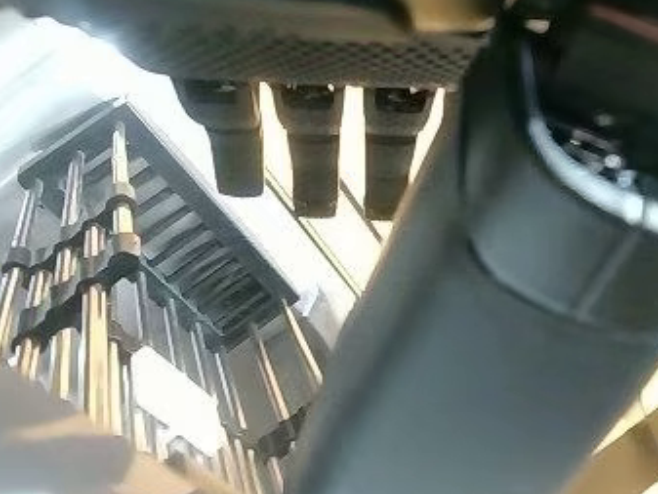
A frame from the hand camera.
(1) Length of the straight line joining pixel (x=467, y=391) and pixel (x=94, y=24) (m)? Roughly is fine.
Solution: about 0.05 m
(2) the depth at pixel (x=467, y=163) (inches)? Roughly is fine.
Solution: about 2 in
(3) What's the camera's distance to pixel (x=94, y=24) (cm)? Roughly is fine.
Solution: about 7 cm
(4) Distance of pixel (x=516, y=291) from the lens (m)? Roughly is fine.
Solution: about 0.05 m
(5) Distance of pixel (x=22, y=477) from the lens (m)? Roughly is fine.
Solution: about 0.11 m
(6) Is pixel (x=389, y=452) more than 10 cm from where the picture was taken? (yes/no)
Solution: no
